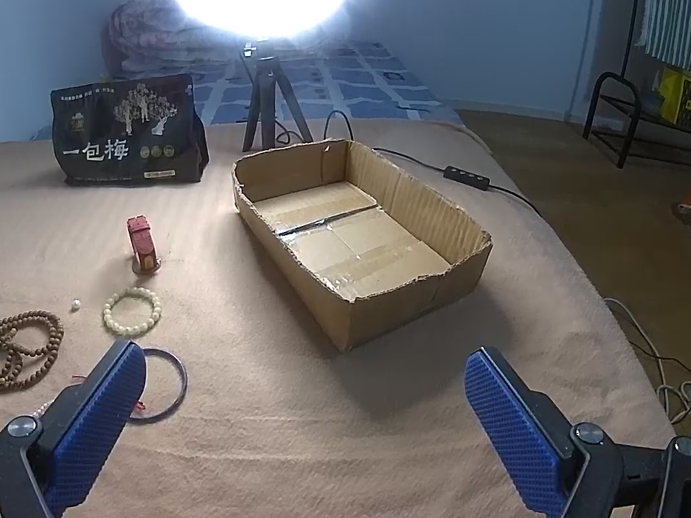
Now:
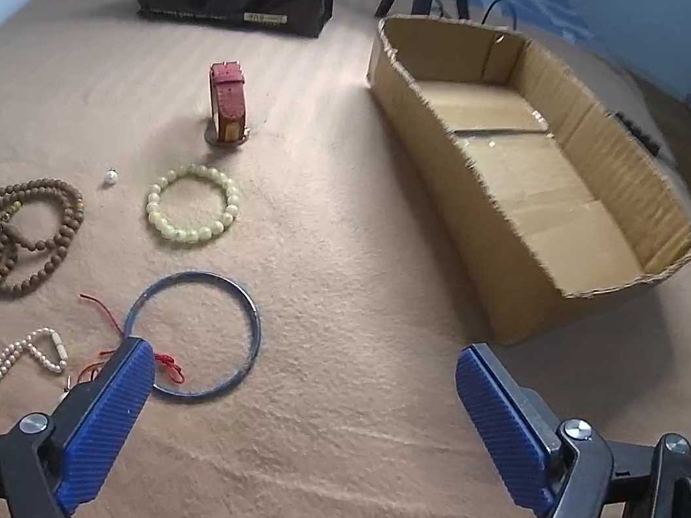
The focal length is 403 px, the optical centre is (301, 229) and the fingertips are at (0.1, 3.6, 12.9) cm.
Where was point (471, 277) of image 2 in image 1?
[315, 318]
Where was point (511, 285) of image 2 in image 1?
[327, 310]
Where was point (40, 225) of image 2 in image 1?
[33, 340]
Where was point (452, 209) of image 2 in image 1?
[292, 279]
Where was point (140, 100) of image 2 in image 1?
[81, 253]
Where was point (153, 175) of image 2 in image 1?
[104, 298]
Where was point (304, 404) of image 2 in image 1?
[219, 409]
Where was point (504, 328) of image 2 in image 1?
[338, 341]
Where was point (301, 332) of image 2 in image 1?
[210, 370]
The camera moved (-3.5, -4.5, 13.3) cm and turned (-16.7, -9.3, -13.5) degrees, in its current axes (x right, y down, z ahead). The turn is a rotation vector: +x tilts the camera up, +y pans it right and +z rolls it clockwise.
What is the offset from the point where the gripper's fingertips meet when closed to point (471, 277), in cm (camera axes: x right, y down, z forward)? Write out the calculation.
In image 1: (315, 318)
Lens distortion: too large to triangulate
Depth ≈ 21.3 cm
Right of the camera ≈ 9.6 cm
Down from the camera ≈ 2.8 cm
Offset = (right, down, depth) − fingertips = (9.6, 2.8, 21.3) − (0.1, 3.6, 12.9) = (9.5, -0.8, 8.4) cm
If I closed now, would that point be between the fingertips? no
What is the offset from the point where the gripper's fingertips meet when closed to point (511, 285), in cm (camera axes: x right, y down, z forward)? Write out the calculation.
In image 1: (327, 310)
Lens distortion: too large to triangulate
Depth ≈ 17.1 cm
Right of the camera ≈ 9.9 cm
Down from the camera ≈ 2.7 cm
Offset = (right, down, depth) − fingertips = (9.9, 2.7, 17.1) − (0.1, 3.6, 12.9) = (9.8, -0.9, 4.2) cm
If I closed now, would that point be between the fingertips? no
